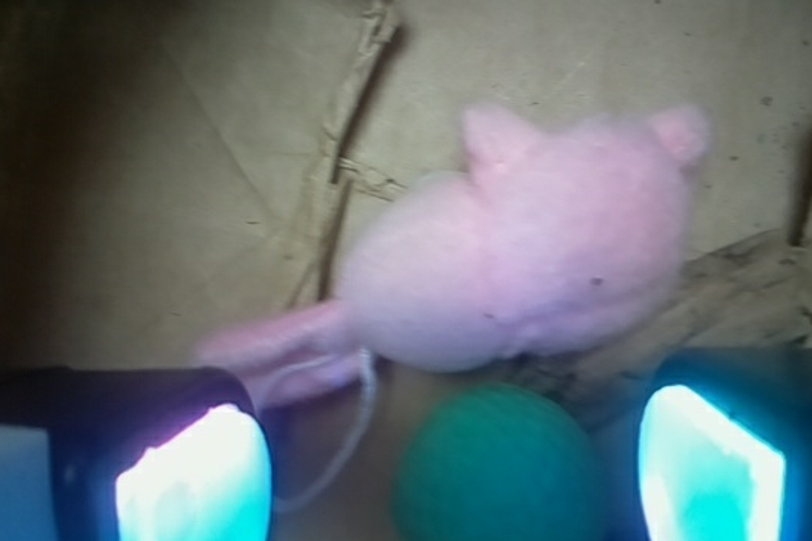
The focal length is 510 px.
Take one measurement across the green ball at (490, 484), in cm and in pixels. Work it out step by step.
Physical size ~ 3.7 cm
Opposite edges: (396, 484), (602, 484)
Apparent size = 602 - 396 = 206 px
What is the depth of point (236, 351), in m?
0.089
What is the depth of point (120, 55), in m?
0.125
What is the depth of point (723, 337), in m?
0.093
